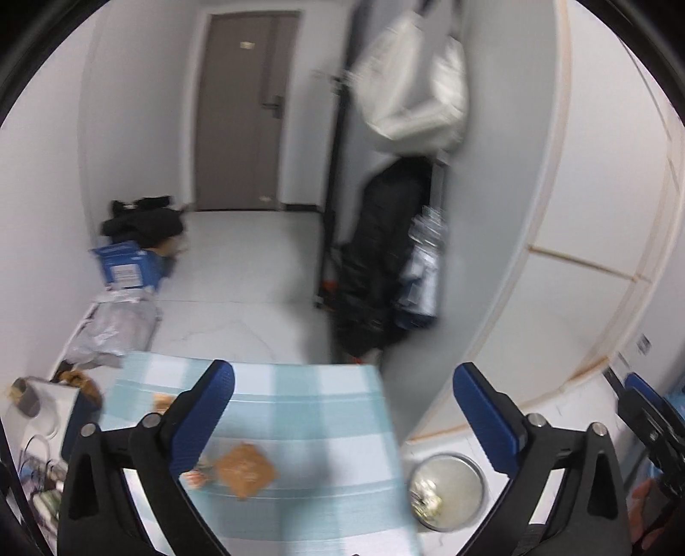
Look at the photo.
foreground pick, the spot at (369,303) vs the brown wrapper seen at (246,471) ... the brown wrapper seen at (246,471)
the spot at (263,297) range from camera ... 124.1 cm
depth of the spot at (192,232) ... 176.1 cm
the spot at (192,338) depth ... 94.7 cm
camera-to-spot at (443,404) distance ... 50.3 cm
